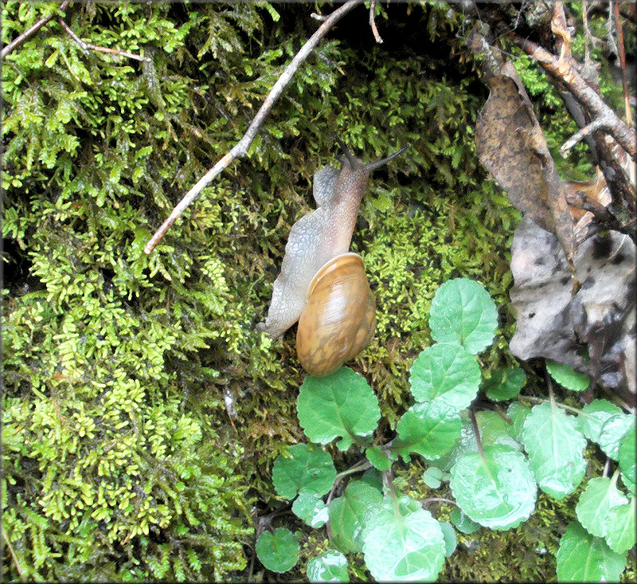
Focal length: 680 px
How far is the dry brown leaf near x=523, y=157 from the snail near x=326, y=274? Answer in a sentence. The estimated distance from the snail near x=326, y=274 to the dry brown leaf near x=523, y=157 is 4.5cm.
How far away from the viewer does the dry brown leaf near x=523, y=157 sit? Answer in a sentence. The distance from the camera to the dry brown leaf near x=523, y=157 comes out to 13.4cm.
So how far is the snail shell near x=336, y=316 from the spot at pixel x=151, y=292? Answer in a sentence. The snail shell near x=336, y=316 and the spot at pixel x=151, y=292 sit about 3.6cm from each other.
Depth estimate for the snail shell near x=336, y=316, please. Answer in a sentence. Measured from the camera, the snail shell near x=336, y=316 is 13.4cm away.
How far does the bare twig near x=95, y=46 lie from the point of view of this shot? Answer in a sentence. From the lens, the bare twig near x=95, y=46 is about 11.9cm away.
